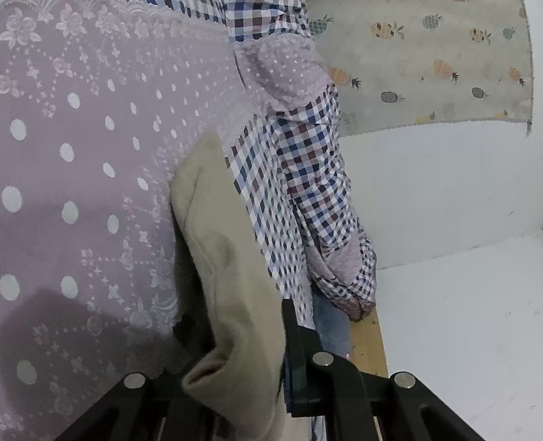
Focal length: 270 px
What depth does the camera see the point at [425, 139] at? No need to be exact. ~1.2 m
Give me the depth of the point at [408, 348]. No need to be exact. ~1.3 m
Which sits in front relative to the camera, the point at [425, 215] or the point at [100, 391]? the point at [100, 391]
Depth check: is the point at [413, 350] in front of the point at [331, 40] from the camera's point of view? no
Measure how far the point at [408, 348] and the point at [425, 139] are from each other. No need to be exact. ~1.2 m
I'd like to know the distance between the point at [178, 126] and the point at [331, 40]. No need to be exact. ~1.1 m
